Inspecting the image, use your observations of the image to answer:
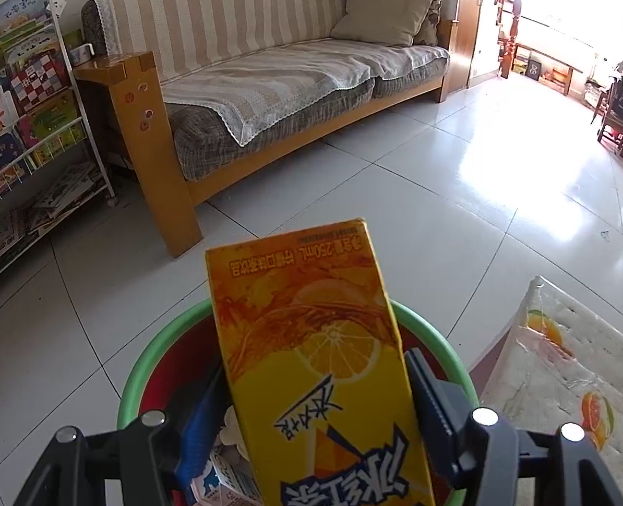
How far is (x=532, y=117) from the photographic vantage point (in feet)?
6.289

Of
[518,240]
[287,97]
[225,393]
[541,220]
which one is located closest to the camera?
[225,393]

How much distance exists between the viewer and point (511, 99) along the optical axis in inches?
84.62

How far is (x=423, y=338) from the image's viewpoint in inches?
8.64

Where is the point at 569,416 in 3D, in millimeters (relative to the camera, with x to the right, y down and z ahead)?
(227, 140, 185)

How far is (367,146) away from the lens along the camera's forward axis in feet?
4.456

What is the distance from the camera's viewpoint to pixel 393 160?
128.0 centimetres

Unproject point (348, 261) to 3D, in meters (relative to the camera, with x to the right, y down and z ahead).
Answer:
(0.013, 0.003, 0.111)

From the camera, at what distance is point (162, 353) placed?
212 mm

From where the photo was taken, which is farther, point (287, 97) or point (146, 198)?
point (287, 97)

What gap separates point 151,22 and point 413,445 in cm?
137.1

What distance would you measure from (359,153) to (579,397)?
4.101 feet

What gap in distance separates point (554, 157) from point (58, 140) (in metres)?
2.431

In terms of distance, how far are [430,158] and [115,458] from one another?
4.767 feet

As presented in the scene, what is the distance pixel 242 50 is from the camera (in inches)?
48.40

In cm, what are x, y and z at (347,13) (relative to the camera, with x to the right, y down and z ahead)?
(19.8, -139.9, 147.5)

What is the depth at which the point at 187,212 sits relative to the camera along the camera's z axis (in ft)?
2.857

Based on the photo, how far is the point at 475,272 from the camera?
2.861 feet

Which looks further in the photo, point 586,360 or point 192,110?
point 192,110

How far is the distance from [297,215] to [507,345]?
0.846 metres

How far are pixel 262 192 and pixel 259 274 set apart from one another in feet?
3.455

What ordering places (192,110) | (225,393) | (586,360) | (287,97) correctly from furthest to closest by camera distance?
(287,97) → (192,110) → (586,360) → (225,393)
